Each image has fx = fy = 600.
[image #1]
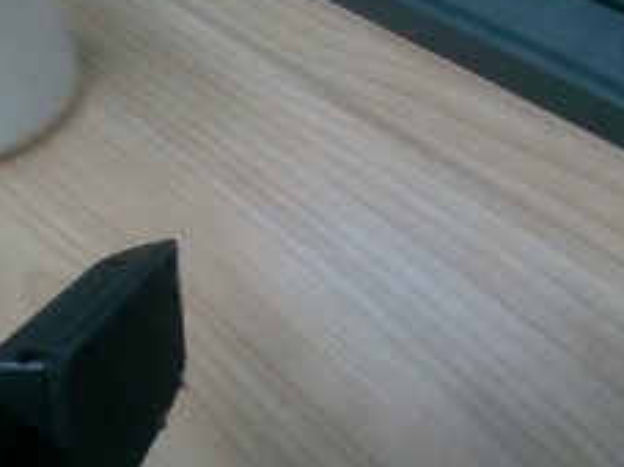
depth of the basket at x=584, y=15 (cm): 17
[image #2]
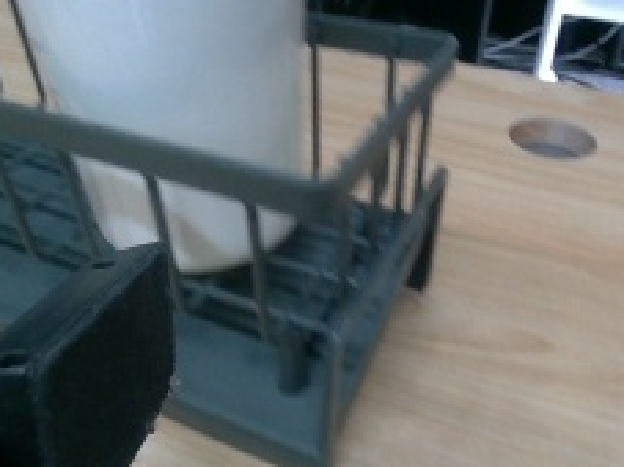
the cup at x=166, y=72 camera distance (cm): 14
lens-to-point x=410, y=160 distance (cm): 32
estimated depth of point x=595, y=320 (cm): 22
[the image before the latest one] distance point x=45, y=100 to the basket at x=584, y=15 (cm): 16
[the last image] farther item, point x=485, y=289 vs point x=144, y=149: point x=485, y=289
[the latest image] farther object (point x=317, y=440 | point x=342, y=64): point x=342, y=64
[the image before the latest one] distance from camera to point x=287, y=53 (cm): 21
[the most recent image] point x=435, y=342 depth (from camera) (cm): 22
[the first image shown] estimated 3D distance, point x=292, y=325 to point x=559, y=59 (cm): 11
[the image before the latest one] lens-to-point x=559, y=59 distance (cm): 17
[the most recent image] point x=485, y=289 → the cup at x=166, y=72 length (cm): 16
